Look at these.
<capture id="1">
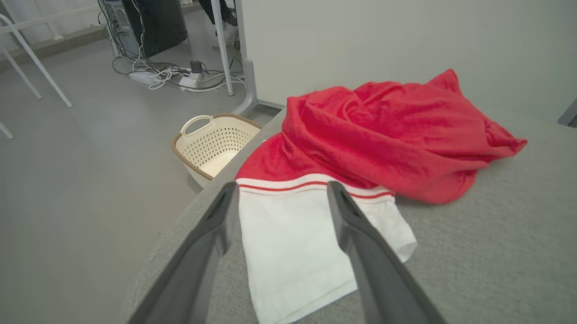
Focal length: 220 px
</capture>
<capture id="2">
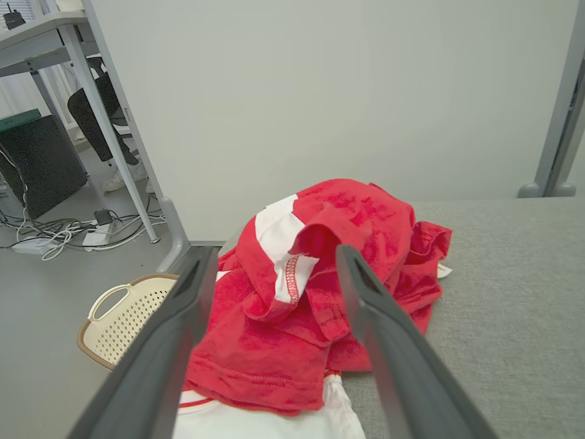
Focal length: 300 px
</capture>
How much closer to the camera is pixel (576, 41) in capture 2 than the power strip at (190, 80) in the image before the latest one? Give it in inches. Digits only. 27.0
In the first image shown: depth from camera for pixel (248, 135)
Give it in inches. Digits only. 28.2
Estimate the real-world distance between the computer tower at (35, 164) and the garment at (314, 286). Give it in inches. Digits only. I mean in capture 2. 74.7
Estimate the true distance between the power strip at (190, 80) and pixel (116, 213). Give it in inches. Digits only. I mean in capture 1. 33.3
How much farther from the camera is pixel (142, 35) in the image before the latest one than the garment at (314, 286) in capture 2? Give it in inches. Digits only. 48.5
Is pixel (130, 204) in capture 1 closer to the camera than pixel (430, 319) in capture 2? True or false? false
